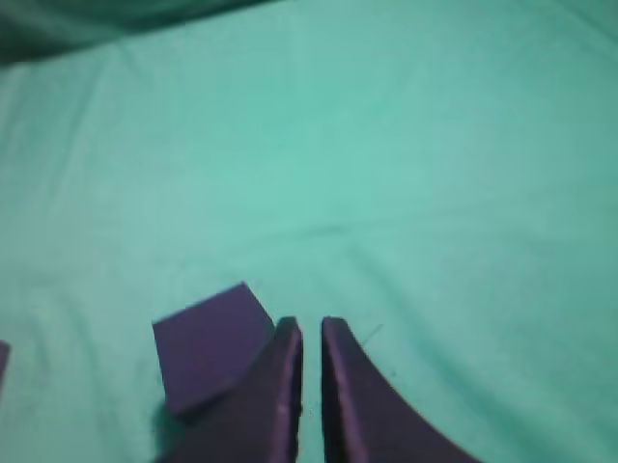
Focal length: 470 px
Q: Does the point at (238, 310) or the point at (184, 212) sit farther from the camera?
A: the point at (184, 212)
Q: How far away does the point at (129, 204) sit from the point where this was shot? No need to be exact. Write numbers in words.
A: forty centimetres
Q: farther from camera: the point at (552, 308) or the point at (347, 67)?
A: the point at (347, 67)
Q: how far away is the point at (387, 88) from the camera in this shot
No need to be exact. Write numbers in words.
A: forty-one centimetres
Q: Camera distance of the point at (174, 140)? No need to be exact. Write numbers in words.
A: forty-four centimetres
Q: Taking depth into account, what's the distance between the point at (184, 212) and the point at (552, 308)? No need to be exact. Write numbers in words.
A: twenty-seven centimetres
